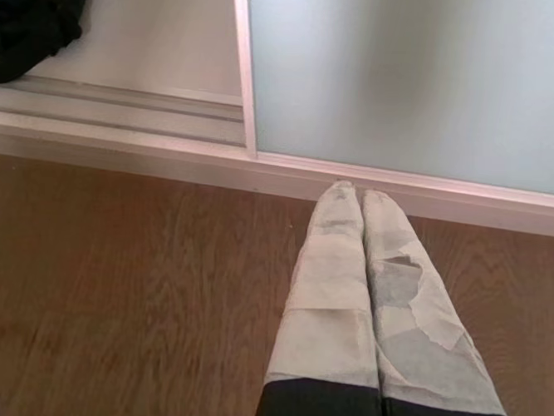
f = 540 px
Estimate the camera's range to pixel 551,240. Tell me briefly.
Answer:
Approximately 76.5 cm.
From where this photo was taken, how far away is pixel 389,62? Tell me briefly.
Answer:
Depth: 54.7 cm.
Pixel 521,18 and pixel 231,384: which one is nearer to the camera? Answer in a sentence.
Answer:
Pretty sure it's pixel 521,18.
